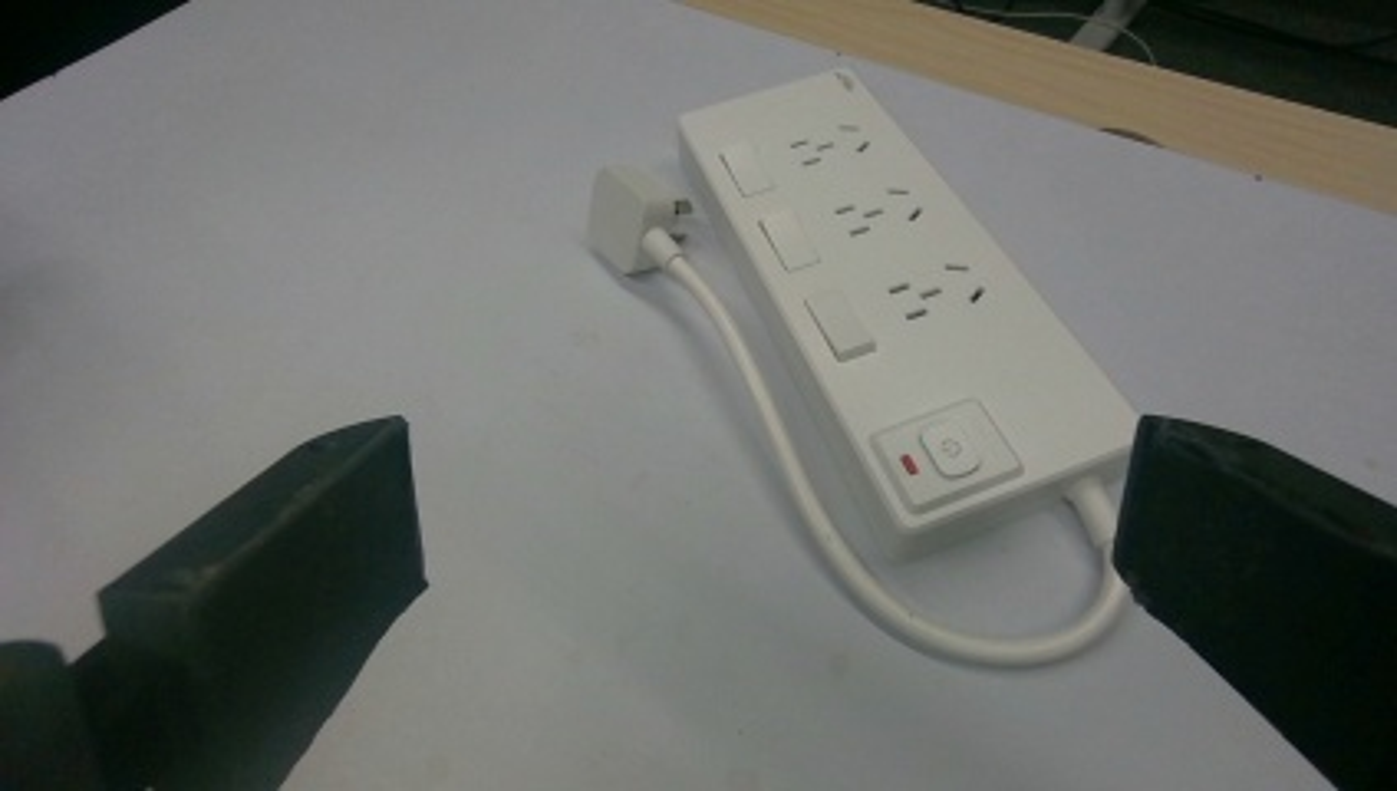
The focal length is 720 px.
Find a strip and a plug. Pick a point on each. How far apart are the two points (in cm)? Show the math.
Strip: at (897, 311), depth ≈ 25.0 cm
Plug: at (630, 212), depth ≈ 28.4 cm
Gap in the image plane ≈ 10.6 cm
Depth gap = 28.4 − 25.0 = 3.4 cm
Straight-line distance = √(gap in the image plane² + depth gap²) = √(10.6² + 3.4²) = 11.1 cm
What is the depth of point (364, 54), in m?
0.420
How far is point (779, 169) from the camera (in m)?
0.296
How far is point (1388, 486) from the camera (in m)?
0.228
